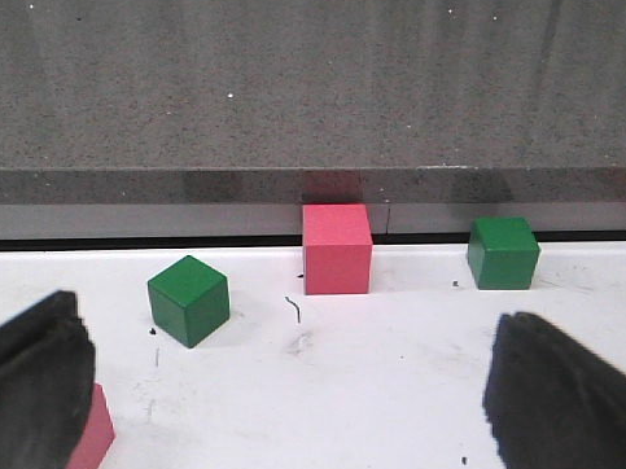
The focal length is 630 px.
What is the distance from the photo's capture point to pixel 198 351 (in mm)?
535

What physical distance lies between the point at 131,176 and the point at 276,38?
1.144ft

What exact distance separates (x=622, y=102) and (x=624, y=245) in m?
0.16

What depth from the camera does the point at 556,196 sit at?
2.024 ft

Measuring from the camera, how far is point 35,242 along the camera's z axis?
2.107ft

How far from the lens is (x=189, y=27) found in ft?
2.83

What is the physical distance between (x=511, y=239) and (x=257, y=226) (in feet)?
0.79

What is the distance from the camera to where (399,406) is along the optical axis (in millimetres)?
496

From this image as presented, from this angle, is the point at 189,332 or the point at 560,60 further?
the point at 560,60

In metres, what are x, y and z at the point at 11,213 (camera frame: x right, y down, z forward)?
(-0.291, -0.021, 0.612)

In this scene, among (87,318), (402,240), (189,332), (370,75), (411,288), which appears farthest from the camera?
(370,75)

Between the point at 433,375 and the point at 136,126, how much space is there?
1.232 ft

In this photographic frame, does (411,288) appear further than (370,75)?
No

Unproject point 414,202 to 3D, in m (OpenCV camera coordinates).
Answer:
(0.098, -0.031, 0.616)

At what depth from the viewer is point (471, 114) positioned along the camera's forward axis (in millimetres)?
673

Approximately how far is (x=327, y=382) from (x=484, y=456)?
0.13 metres

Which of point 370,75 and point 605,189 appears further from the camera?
point 370,75

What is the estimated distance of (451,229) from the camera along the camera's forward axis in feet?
2.12

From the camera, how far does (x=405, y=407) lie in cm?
49.5

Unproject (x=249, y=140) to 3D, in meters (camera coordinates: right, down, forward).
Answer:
(-0.063, -0.093, 0.622)

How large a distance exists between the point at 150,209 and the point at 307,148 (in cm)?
16.4

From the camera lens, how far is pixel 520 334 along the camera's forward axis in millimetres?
99

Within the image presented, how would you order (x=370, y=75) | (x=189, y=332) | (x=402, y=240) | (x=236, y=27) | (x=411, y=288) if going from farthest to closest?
(x=236, y=27) → (x=370, y=75) → (x=402, y=240) → (x=411, y=288) → (x=189, y=332)
